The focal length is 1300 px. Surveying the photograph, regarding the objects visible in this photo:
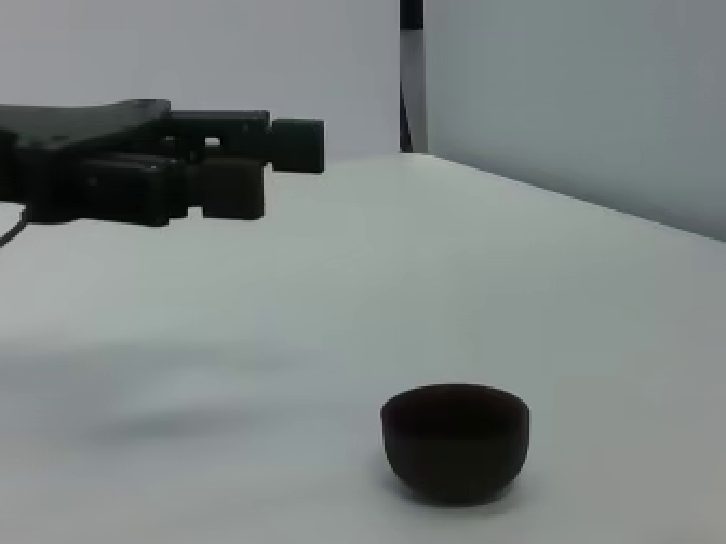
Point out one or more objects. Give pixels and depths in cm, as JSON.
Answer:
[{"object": "cup", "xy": [456, 439], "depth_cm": 43.1}]

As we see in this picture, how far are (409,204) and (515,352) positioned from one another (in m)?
0.296

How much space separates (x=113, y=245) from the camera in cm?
78.2

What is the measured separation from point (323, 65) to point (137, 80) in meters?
0.145

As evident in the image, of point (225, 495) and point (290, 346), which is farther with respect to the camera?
point (290, 346)

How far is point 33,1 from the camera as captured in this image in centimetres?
85.5

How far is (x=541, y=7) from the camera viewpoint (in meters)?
0.889

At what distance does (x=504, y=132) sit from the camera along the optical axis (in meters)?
0.951

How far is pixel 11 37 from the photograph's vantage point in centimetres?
85.5

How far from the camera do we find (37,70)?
86.9 centimetres

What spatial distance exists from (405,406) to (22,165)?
0.153 m

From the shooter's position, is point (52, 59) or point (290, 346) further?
point (52, 59)

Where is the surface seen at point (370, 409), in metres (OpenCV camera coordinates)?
(0.003, 0.055, 0.527)

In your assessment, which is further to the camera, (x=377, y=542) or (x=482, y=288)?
(x=482, y=288)

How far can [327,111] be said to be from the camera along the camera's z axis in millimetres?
983

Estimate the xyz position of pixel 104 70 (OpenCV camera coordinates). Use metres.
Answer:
(-0.175, -0.137, 0.890)

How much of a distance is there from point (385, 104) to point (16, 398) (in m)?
0.523

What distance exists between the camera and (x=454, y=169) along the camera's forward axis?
3.223ft
